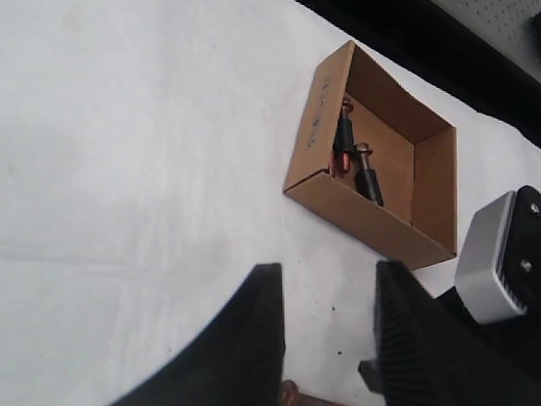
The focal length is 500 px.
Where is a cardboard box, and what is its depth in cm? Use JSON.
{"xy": [413, 229], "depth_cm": 39.6}
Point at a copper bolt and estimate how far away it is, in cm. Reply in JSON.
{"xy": [290, 399], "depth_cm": 30.6}
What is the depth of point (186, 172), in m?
0.338
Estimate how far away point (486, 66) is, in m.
0.681
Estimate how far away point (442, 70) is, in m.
0.680
